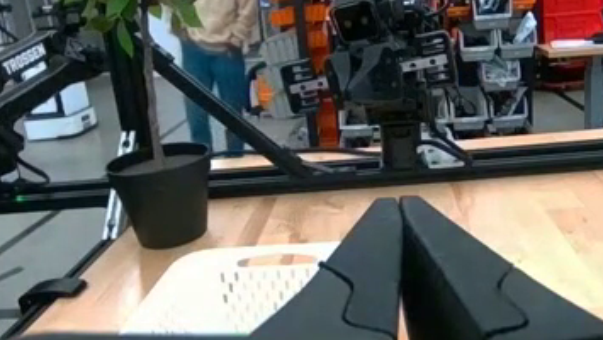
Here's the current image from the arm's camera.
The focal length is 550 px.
Q: Report the depth value at the surface at (581, 228). Report lengths in metres.
A: 0.531
Q: Camera-wise, the surface at (185, 182) or the surface at (80, 133), which is closer?
A: surface at (185, 182)
Q: camera to the surface at (496, 38) distance pls
Report lengths in metres.
A: 1.993
Q: what depth is the surface at (19, 240) at
Report lengths in metres.
A: 2.616
Q: depth of the surface at (415, 191)
Report lengths in metres.
A: 0.676
Q: camera to the surface at (542, 221) distance pls
Report lengths in metres.
A: 0.557
Q: I want to know how far the surface at (185, 182) is from the surface at (496, 38). Report lengths in metres.
A: 1.716
Q: How far would I have to move to get from the surface at (542, 221) to the surface at (581, 228) in a straight line in metres?
A: 0.039
